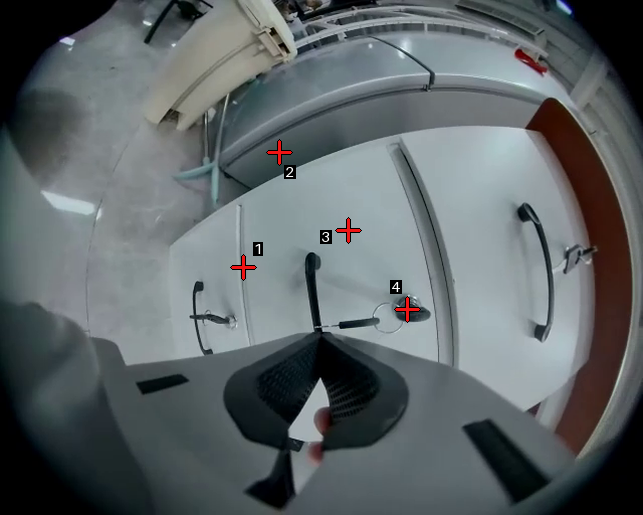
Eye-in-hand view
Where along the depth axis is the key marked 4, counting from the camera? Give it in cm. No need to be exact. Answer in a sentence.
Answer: From the viewpoint of this photo, the key marked 4 is 10 cm away.
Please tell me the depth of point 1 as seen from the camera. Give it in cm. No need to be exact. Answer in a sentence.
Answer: Point 1 lies at roughly 16 cm from the camera.
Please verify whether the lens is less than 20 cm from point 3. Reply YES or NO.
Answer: YES.
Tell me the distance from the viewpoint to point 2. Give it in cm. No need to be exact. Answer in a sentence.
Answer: Point 2 lies at roughly 41 cm from the camera.
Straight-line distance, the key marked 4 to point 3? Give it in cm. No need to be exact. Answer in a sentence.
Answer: The estimated distance from point 3 to the key marked 4 is 8 cm.
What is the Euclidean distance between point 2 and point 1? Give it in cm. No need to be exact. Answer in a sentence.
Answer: Point 2 and point 1 are 42 cm apart.
